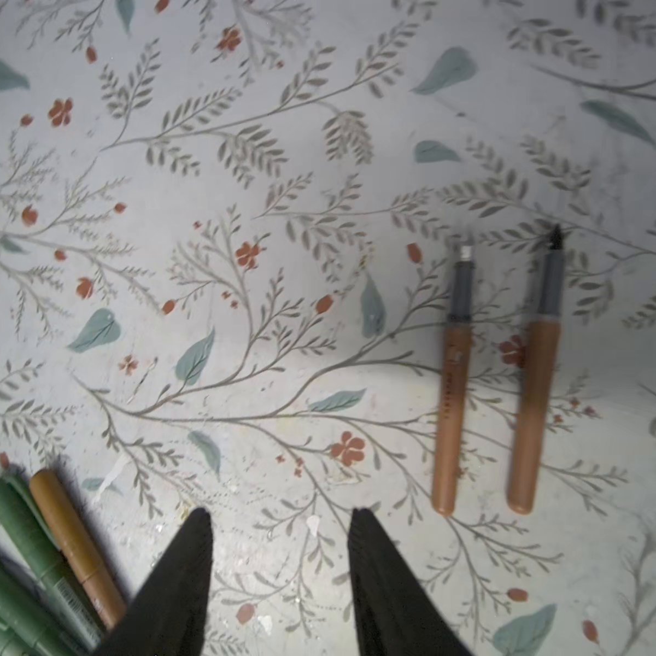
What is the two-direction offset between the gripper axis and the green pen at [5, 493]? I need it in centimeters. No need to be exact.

Left 15 cm and down 8 cm

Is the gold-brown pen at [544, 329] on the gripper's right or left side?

Right

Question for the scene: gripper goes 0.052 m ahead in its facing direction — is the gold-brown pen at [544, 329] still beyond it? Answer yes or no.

Yes

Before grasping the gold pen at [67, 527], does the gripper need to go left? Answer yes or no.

Yes

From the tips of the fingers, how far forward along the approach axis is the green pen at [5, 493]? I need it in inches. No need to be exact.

Around 3 in

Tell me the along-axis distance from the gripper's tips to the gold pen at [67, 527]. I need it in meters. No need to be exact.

Around 0.06 m

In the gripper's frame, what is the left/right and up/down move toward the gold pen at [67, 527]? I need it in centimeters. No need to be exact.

Left 12 cm and down 9 cm

